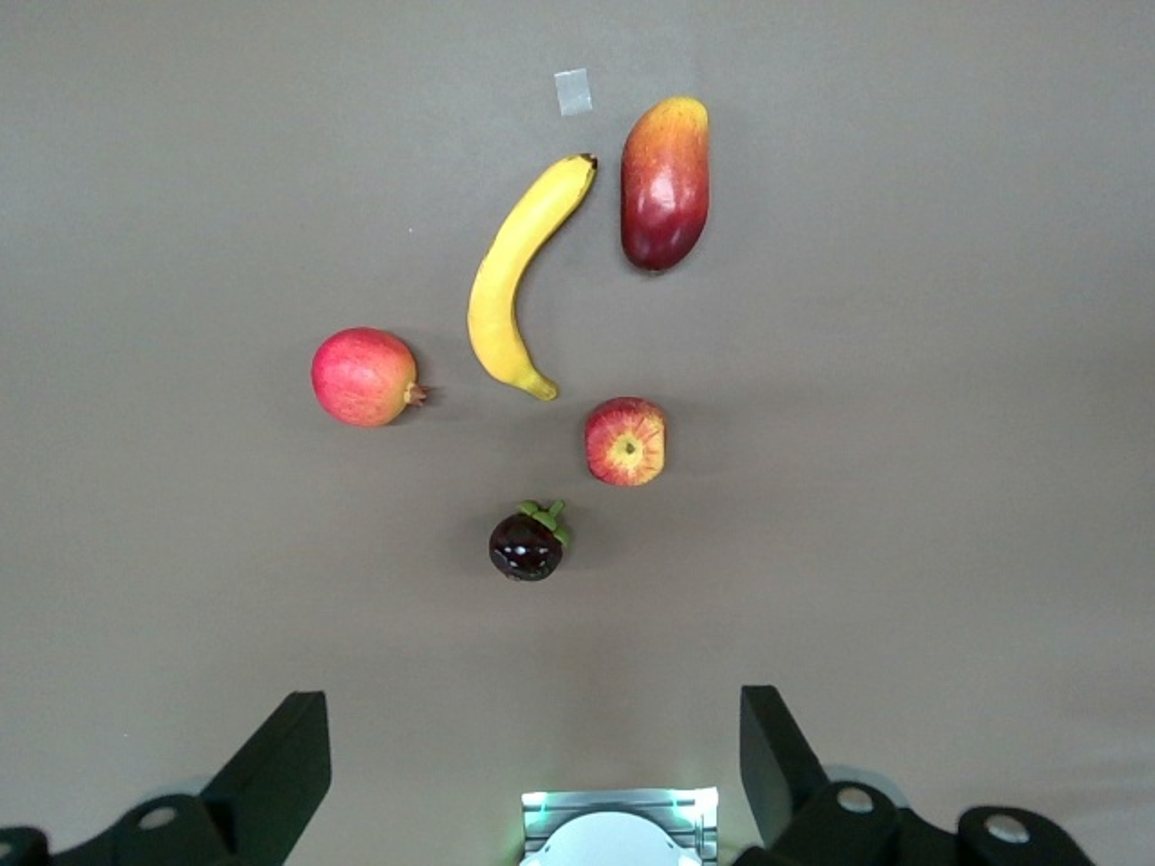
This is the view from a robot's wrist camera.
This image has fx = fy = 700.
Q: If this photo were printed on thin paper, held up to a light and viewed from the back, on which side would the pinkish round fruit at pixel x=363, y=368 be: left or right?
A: right
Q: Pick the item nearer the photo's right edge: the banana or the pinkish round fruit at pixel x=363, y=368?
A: the banana
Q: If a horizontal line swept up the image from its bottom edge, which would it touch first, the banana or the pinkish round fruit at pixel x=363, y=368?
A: the pinkish round fruit
